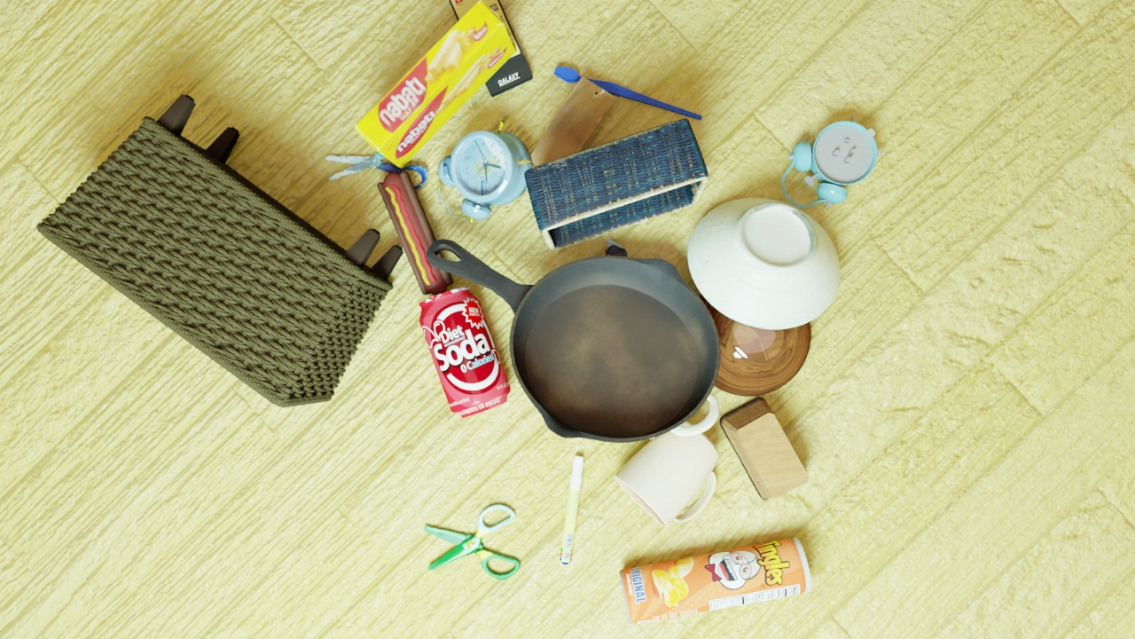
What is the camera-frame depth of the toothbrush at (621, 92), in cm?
97.8
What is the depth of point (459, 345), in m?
0.917
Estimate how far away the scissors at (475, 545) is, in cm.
98.5
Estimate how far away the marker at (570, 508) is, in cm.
97.9
